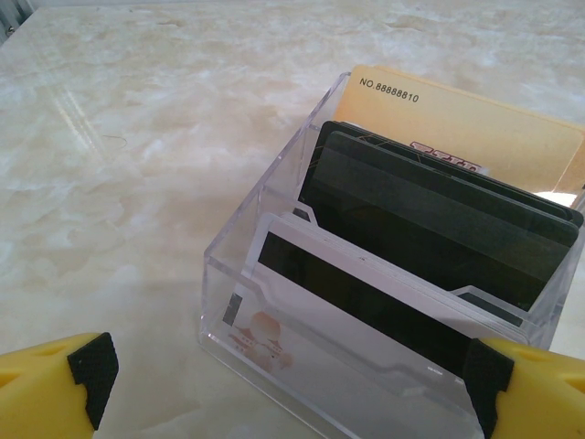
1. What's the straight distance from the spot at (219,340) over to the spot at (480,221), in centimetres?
approximately 10.9 centimetres
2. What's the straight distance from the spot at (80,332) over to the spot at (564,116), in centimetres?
approximately 30.3 centimetres
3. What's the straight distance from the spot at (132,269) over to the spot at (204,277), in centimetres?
approximately 3.8 centimetres
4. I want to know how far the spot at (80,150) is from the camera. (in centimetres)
approximately 22.8 centimetres
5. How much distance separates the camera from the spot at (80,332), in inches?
approximately 6.1 inches
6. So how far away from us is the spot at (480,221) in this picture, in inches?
approximately 4.5 inches
